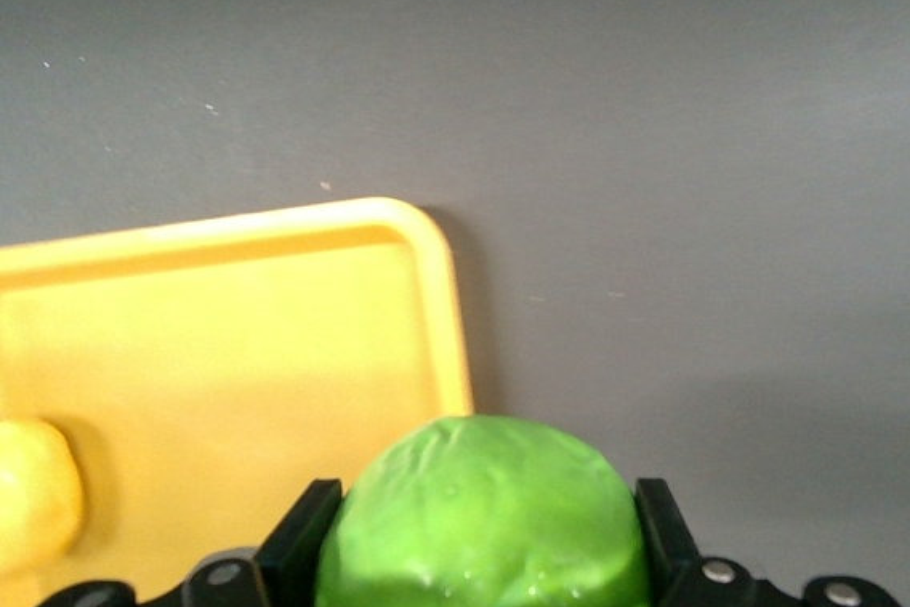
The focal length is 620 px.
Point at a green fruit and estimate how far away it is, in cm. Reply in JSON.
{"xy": [483, 553], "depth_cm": 11.1}
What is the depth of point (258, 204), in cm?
35.2
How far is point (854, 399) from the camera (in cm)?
32.4
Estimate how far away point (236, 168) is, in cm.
35.2
